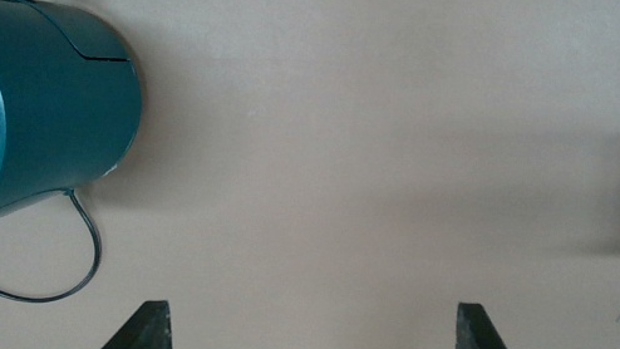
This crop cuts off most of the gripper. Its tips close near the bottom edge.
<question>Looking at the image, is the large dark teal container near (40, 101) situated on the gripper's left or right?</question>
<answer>left</answer>
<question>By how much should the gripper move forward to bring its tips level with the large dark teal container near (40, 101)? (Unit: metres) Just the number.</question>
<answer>0.254</answer>
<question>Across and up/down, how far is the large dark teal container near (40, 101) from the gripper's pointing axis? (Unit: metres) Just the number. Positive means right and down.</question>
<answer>(-0.248, -0.083)</answer>
